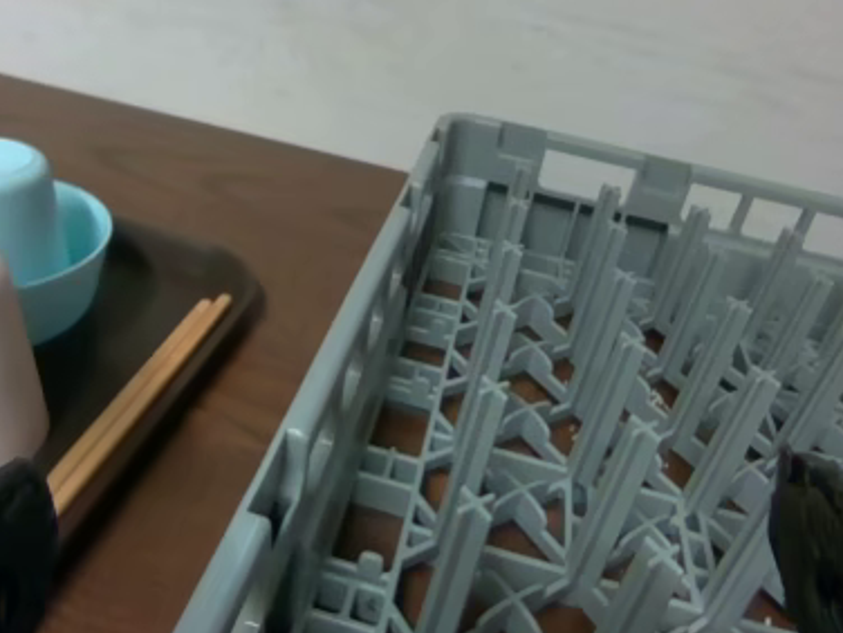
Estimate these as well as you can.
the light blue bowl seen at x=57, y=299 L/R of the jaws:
left
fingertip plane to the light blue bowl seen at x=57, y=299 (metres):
0.23
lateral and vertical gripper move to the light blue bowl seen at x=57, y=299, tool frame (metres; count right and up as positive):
[-0.16, -0.09]
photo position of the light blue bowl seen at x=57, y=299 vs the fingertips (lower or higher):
higher
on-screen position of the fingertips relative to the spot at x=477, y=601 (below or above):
above
